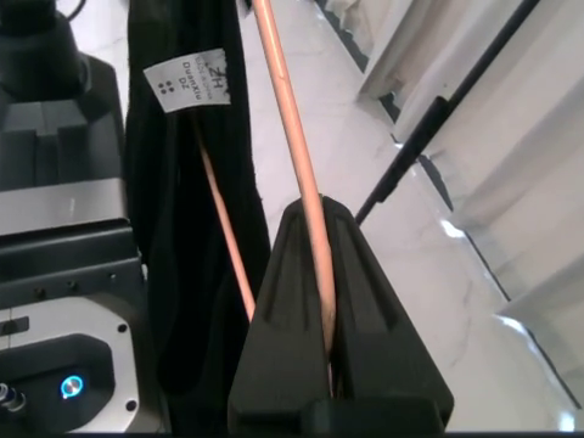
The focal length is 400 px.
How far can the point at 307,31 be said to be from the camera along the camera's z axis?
7.963 ft

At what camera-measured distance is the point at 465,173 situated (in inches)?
67.50

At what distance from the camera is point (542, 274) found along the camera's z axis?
143.4cm

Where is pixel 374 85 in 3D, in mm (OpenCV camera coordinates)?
(425, -696, 2076)

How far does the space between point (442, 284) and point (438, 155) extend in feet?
2.179

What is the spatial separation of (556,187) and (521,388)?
69.1cm

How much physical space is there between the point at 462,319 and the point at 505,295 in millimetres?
251

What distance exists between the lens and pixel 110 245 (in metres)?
0.363

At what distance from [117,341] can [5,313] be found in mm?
93

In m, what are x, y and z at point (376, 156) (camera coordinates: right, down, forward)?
(0.392, -0.293, 1.866)

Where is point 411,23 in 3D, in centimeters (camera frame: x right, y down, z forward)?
(54.9, -90.0, 182.7)

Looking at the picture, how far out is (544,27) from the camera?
1345 millimetres

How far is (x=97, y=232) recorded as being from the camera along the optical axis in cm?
35.7

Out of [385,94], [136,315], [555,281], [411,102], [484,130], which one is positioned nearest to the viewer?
[136,315]

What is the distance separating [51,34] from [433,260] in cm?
146.2

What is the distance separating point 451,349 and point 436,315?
0.123 metres

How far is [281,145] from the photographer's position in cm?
168.2

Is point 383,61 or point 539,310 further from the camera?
point 383,61

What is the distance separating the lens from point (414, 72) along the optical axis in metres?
1.949

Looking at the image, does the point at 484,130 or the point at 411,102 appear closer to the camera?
the point at 484,130

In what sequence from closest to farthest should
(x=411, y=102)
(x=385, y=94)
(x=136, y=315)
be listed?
(x=136, y=315) → (x=411, y=102) → (x=385, y=94)

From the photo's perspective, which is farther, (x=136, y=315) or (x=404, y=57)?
(x=404, y=57)

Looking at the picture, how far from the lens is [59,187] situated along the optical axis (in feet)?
1.207
